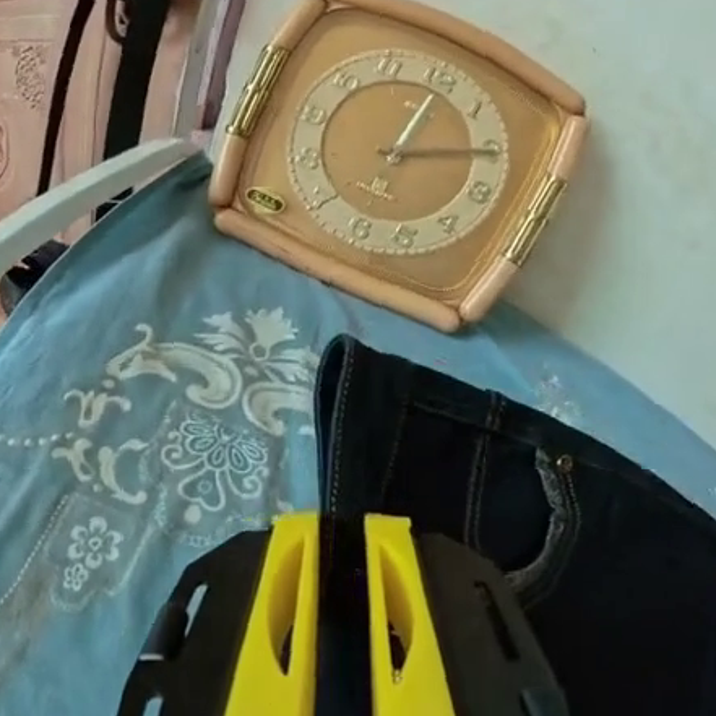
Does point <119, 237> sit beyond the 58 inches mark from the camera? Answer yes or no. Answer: no
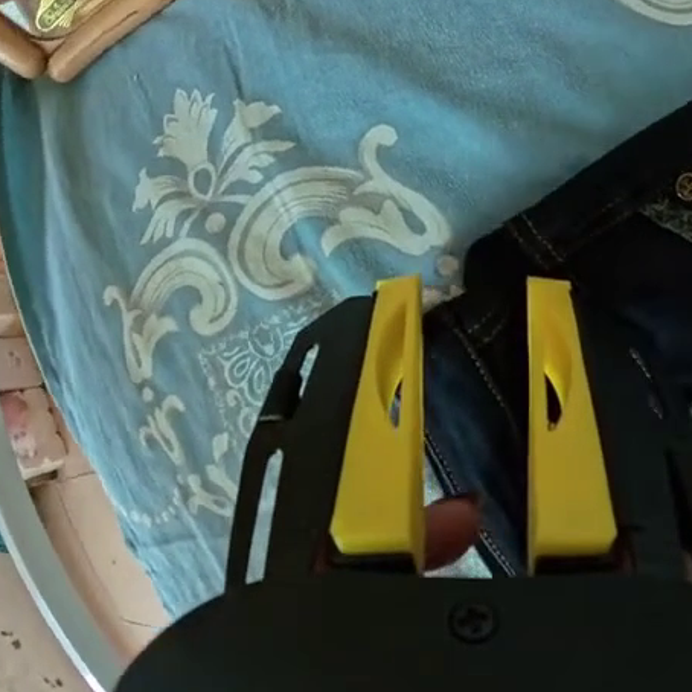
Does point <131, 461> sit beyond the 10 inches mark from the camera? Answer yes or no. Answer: yes
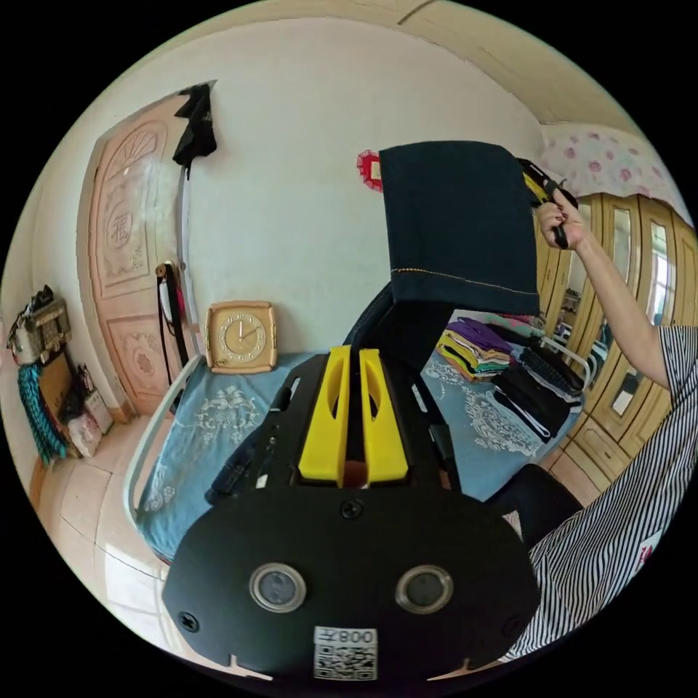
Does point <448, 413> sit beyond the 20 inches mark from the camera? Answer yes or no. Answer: yes
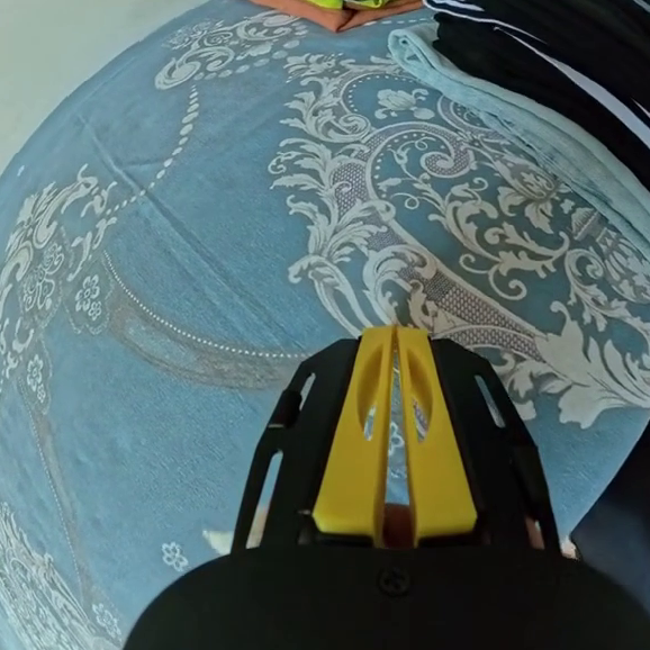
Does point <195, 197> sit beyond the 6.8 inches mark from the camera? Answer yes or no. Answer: yes
